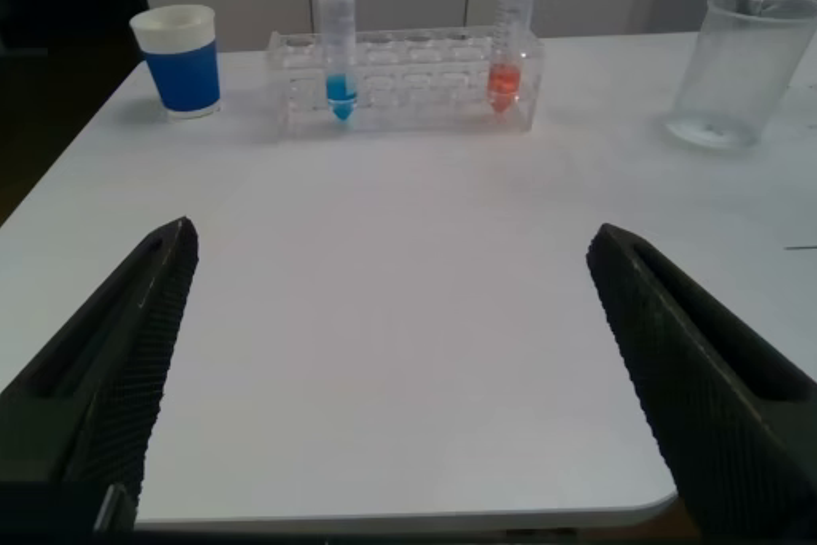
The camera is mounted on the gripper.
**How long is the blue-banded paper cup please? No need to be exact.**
11 cm

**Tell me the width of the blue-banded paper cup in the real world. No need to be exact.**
6 cm

